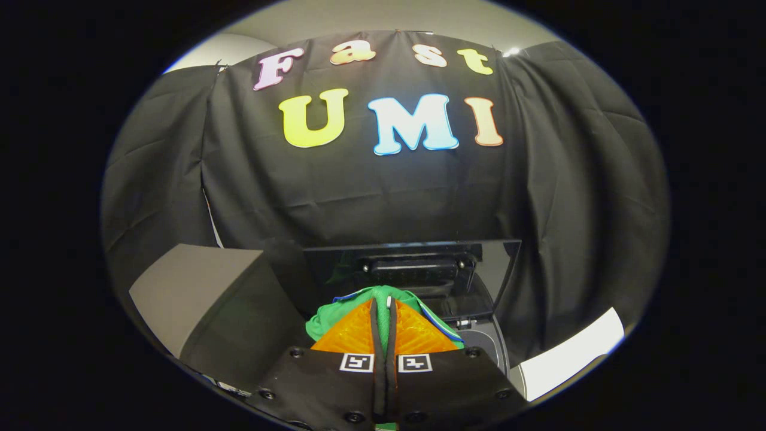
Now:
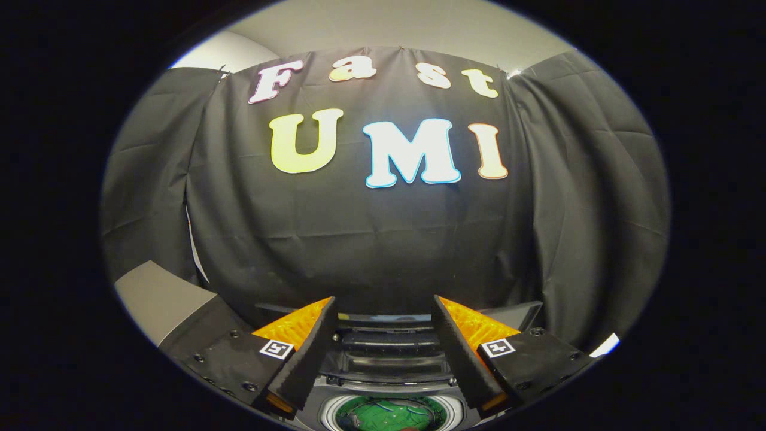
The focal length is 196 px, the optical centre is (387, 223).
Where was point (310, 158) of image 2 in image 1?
[322, 133]
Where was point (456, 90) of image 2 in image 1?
[453, 68]
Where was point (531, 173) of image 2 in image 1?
[525, 141]
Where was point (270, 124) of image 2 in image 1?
[280, 106]
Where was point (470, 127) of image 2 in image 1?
[467, 100]
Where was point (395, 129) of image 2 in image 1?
[397, 104]
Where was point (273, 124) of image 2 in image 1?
[283, 106]
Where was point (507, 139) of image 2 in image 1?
[502, 111]
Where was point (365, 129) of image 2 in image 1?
[370, 105]
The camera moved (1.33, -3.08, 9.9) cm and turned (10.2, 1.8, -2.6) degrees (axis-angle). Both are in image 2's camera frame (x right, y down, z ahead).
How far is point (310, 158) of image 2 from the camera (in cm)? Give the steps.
In image 1: (322, 133)
Lens distortion: too large to triangulate
Estimated depth ≈ 69.6 cm
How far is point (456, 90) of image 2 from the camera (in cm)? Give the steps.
In image 1: (453, 68)
Lens distortion: too large to triangulate
Estimated depth ≈ 65.9 cm
